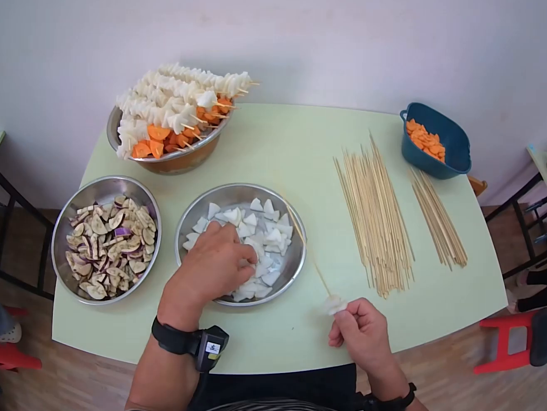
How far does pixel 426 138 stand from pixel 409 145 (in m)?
0.086

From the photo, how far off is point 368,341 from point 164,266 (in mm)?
319

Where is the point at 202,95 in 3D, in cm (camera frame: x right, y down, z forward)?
(-10.9, -16.4, 35.3)

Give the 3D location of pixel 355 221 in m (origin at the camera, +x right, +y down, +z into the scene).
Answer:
(0.156, 0.033, 0.477)

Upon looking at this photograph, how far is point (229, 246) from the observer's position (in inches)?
13.39

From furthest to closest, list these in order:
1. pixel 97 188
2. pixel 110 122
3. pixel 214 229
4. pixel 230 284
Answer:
1. pixel 97 188
2. pixel 110 122
3. pixel 214 229
4. pixel 230 284

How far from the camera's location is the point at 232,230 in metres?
0.387

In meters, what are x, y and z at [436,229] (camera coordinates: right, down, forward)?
(0.353, 0.058, 0.477)

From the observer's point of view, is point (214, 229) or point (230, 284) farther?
point (214, 229)

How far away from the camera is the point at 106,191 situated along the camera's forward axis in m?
0.508

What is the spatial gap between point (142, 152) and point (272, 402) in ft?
1.585

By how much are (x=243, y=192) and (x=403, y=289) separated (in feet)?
1.185

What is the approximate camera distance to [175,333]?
11.12 inches

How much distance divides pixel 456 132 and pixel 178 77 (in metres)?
0.692

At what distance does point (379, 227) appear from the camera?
1.542 ft

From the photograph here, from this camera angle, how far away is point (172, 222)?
416 mm

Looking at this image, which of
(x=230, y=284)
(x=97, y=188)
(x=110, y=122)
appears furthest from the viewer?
(x=97, y=188)

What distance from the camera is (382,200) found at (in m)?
0.498

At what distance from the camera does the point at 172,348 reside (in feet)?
0.905

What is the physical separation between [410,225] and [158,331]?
1.869ft

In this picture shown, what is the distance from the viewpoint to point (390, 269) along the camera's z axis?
428 millimetres

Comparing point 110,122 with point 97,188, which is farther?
point 97,188
